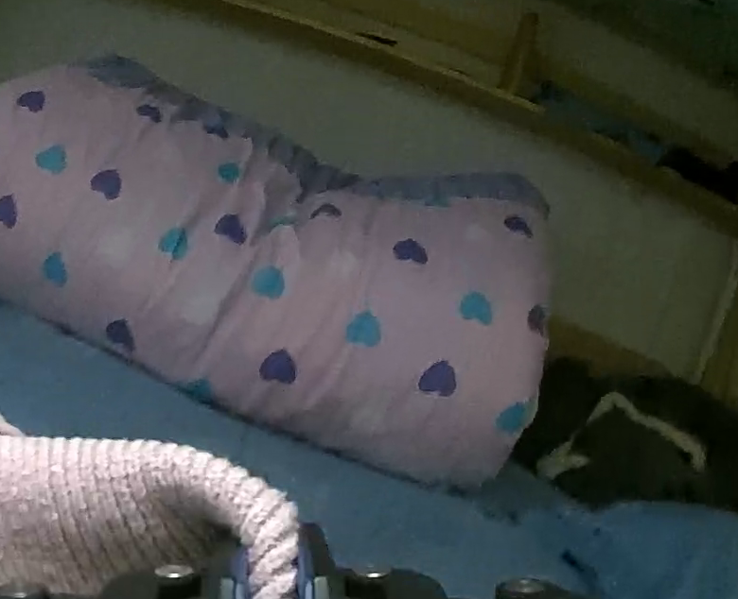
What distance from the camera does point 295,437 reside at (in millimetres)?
828

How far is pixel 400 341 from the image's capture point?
31.39 inches

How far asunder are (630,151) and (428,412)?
2.527 ft

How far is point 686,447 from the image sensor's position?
3.780 ft

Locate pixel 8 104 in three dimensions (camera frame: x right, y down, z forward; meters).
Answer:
(-0.482, -0.281, 0.847)

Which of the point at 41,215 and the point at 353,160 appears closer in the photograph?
the point at 41,215

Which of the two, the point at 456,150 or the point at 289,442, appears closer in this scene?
the point at 289,442

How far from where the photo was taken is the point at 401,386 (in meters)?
0.794

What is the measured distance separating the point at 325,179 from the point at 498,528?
0.555 meters

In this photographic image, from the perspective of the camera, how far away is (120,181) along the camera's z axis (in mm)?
830

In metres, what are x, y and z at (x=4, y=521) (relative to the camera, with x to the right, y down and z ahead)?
(-0.078, 0.047, 0.131)

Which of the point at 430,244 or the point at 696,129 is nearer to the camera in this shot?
the point at 430,244

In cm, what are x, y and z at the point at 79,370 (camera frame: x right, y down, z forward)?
(-32.6, 7.8, 74.6)

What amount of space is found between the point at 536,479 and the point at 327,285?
542mm

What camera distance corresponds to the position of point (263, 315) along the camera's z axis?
79.5 cm

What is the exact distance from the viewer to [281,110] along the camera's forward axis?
141.5cm

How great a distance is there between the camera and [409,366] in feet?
2.605

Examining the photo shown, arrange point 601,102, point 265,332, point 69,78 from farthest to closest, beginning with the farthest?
point 601,102 → point 69,78 → point 265,332

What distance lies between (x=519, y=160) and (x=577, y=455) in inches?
24.34

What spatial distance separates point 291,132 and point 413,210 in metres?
0.583

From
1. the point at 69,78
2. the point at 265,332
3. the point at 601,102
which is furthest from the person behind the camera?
the point at 601,102

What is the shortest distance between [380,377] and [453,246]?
0.646ft

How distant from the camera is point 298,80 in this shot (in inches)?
55.49
